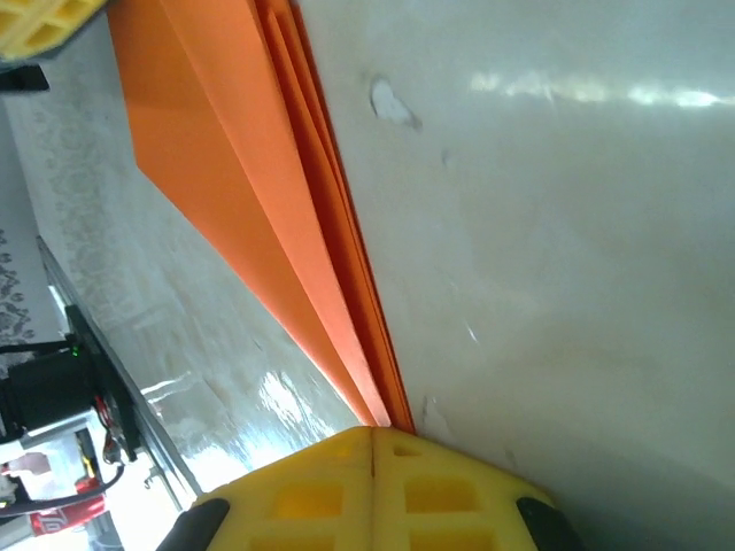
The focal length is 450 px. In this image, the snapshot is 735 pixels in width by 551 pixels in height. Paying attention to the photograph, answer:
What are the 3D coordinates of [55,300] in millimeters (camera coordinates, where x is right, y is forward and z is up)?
(-435, 623, -28)

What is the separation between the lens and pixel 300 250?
3.78 inches

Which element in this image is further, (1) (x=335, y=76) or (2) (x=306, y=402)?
(2) (x=306, y=402)

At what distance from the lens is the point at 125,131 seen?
18.1 centimetres

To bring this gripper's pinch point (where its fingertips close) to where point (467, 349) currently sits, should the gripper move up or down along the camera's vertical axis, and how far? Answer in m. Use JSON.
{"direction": "up", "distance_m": 0.024}

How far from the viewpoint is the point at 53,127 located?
0.307 m

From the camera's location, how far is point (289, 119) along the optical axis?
88 millimetres

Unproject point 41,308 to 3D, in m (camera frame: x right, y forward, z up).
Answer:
(-0.473, 0.649, -0.040)

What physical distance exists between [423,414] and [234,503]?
3.6 centimetres

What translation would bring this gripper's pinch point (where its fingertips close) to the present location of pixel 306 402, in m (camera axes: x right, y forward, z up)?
(-0.017, 0.025, 0.003)

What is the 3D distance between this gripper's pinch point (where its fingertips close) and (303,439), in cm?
3.8

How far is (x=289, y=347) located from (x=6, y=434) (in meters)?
0.370

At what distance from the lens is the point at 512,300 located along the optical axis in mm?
62

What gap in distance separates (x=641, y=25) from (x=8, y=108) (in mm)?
640

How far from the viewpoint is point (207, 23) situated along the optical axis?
10.1cm

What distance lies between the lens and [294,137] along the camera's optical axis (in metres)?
0.088

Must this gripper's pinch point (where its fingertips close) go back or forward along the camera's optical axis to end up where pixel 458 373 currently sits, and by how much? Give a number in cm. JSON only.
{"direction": "back", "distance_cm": 2.0}

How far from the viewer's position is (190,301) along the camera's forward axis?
0.562 feet

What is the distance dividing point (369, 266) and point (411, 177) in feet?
0.066

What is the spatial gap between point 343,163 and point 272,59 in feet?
0.085

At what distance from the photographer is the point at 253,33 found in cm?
8.7

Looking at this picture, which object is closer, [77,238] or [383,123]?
[383,123]

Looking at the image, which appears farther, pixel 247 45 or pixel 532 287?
pixel 247 45

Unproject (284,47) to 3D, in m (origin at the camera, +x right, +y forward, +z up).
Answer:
(-0.015, 0.083, 0.043)

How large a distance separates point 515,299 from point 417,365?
2.5 cm

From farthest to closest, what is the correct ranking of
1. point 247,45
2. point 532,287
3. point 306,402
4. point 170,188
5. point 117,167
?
point 117,167 > point 170,188 > point 306,402 > point 247,45 > point 532,287

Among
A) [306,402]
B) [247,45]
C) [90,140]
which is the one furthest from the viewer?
[90,140]
